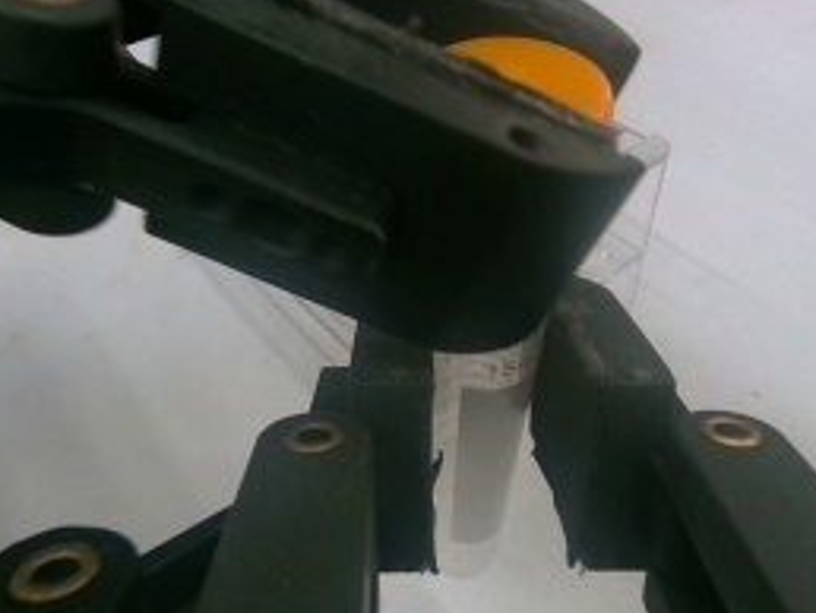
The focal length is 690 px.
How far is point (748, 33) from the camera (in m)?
0.370
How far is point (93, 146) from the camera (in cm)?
5.1
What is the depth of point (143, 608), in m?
0.067
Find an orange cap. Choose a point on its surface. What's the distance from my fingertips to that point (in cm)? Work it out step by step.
Where the fingertips would meet: at (486, 378), depth ~ 11.2 cm
Orange cap: at (542, 64), depth ~ 6.5 cm
Forward = object depth - fingertip depth = 6.5 - 11.2 = -4.7 cm
Right of the fingertips ~ 0.2 cm
Down from the fingertips ~ -3.2 cm
Straight-line distance = sqrt(forward**2 + right**2 + down**2) = sqrt((-4.7)**2 + 0.2**2 + (-3.2)**2) = 5.7 cm
